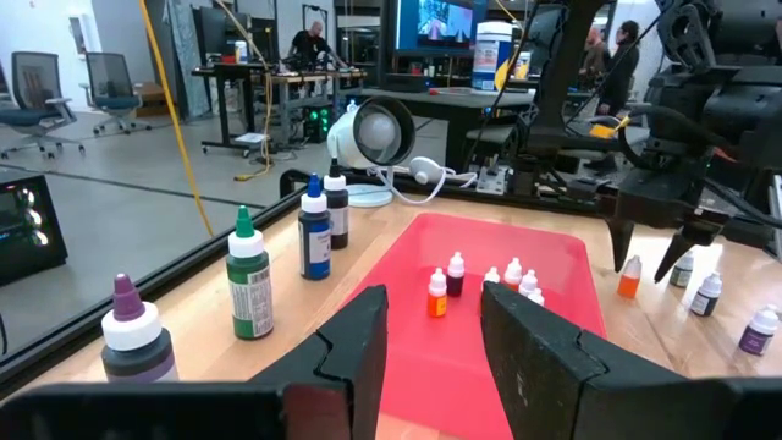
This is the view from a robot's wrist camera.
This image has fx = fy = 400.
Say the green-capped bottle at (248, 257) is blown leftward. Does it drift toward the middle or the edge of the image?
the edge
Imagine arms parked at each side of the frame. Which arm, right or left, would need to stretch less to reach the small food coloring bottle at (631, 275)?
right
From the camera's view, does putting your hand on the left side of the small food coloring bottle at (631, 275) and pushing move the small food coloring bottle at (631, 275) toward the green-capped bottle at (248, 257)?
no
